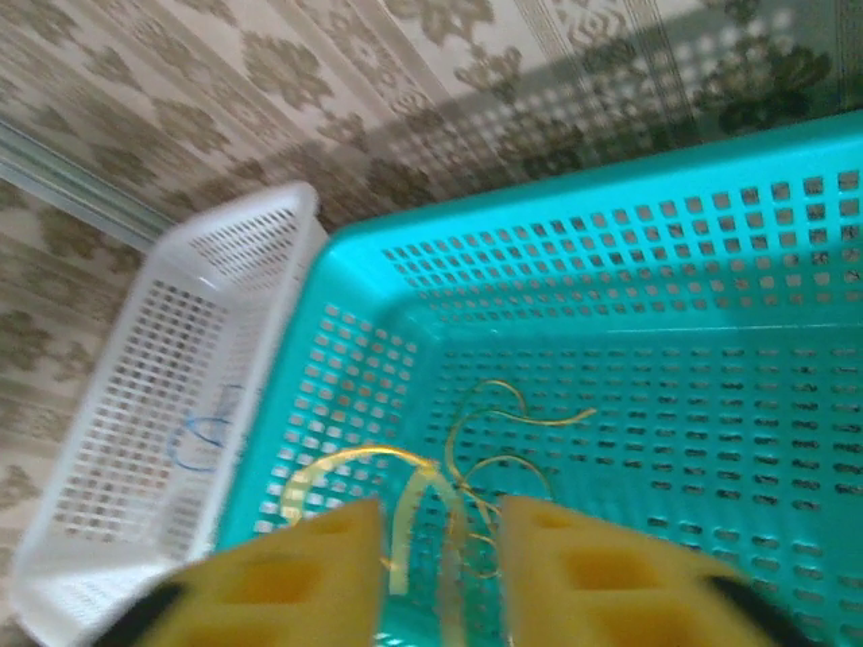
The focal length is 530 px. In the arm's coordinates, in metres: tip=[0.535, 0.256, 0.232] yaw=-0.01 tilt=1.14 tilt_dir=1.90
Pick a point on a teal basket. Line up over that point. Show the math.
Teal basket: pixel (676, 293)
Spot straight below the gripper: (708, 609)
Gap right in the picture ≈ 0.031 m (as if seen from straight overhead; perspective puts the point's pixel left of the landing spot)
Gap up in the picture ≈ 0.142 m
Picture right, in the arm's axes = (cos(yaw), sin(yaw)) = (cos(-0.01), sin(-0.01)) = (1.000, -0.010)
Picture up, in the arm's axes = (-sin(yaw), cos(yaw)) = (0.010, 1.000)
Move = gap right * picture right + gap up * picture up = 0.031 * (1.000, -0.010) + 0.142 * (0.010, 1.000) = (0.032, 0.142) m
Target = tip + move = (0.535, 0.256) + (0.032, 0.142) = (0.567, 0.398) m
Distance to move = sqrt(0.032^2 + 0.142^2) = 0.146 m
Lined up before the move (within 0.02 m)? 0.146 >= 0.02, so no
